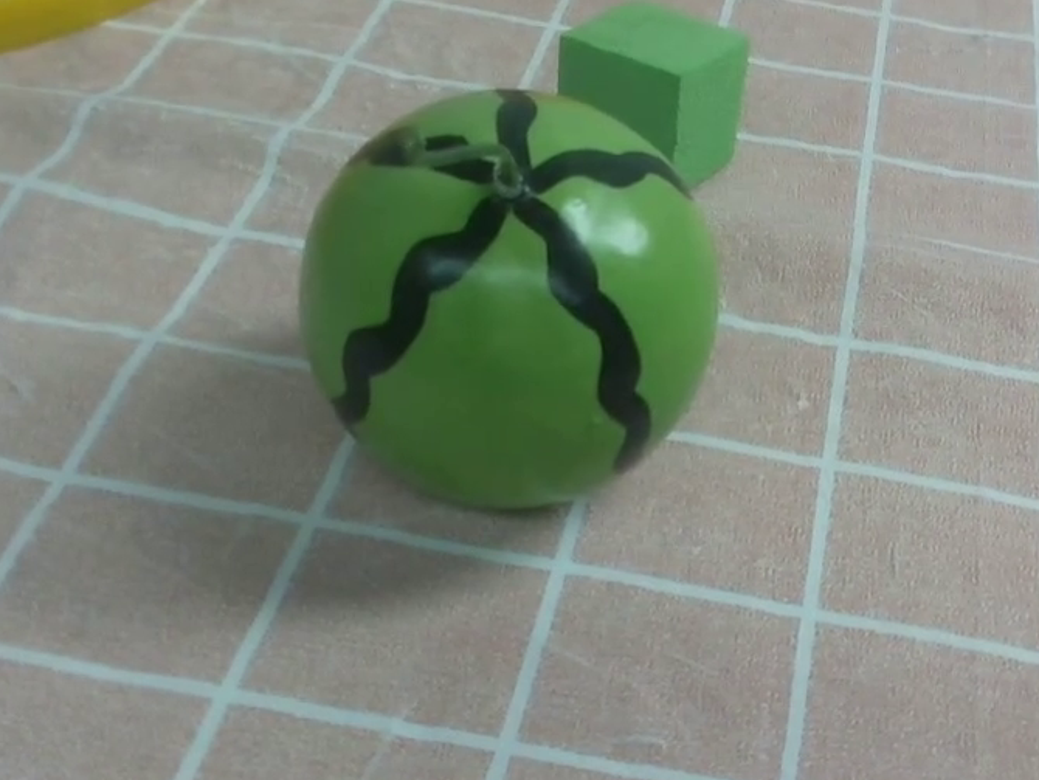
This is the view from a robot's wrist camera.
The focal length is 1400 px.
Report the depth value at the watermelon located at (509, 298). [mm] ~225 mm
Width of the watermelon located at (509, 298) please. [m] ~0.072 m
